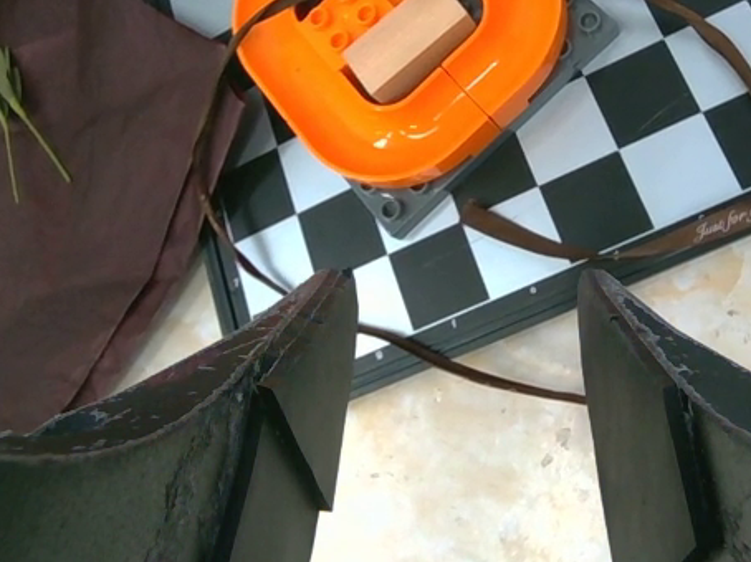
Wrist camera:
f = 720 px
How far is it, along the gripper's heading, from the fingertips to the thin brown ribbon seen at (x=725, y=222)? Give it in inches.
3.0 in
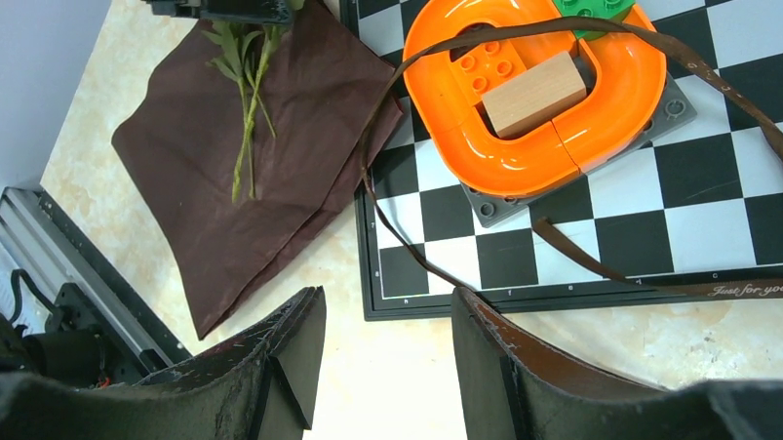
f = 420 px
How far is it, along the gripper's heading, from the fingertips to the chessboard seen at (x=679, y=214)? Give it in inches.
2.9 in
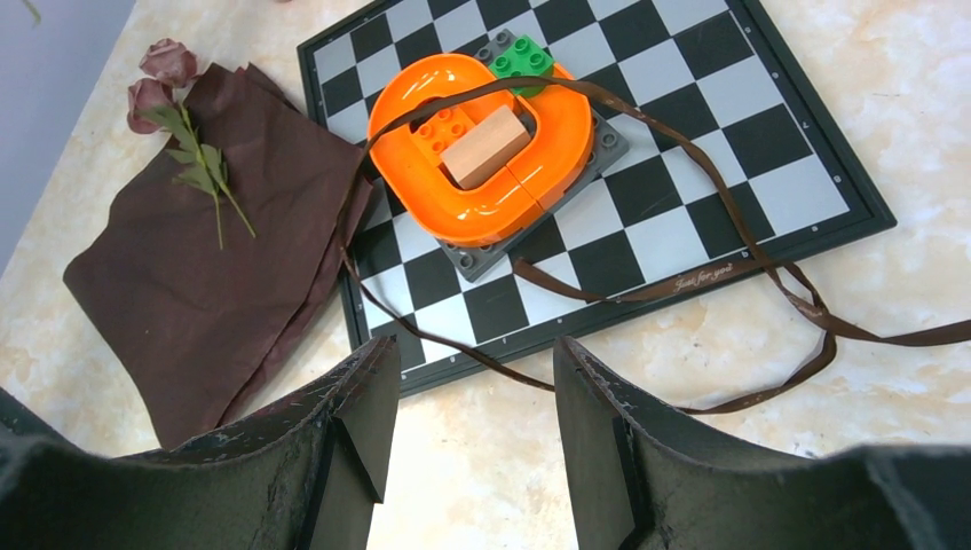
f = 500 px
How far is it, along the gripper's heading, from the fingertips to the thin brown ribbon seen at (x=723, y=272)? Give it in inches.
3.6 in
